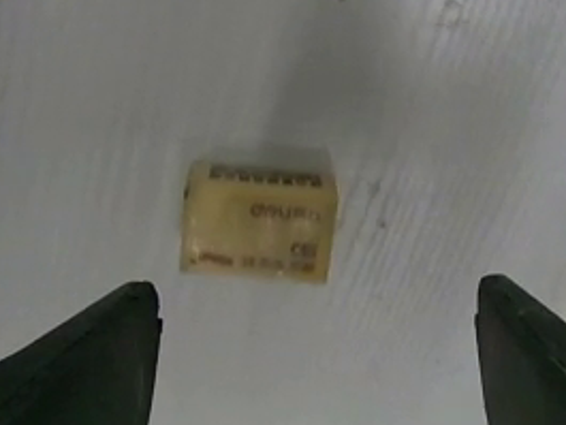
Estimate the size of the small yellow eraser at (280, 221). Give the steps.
Real span ≈ 3.1 cm
Edges: (185, 213), (334, 227)
Span in pixels = sqrt((334 - 185)^2 + (227 - 213)^2) = 150 px
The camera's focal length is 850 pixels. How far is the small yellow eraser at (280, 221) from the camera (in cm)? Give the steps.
Depth = focal length * real span / span in pixels = 850 * 3.1 / 150 = 17.6 cm
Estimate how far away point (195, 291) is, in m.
0.198
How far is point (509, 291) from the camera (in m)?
0.136
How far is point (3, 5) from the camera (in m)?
0.168
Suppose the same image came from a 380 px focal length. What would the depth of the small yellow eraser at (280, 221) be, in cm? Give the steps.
Depth = focal length * real span / span in pixels = 380 * 3.1 / 150 = 7.9 cm
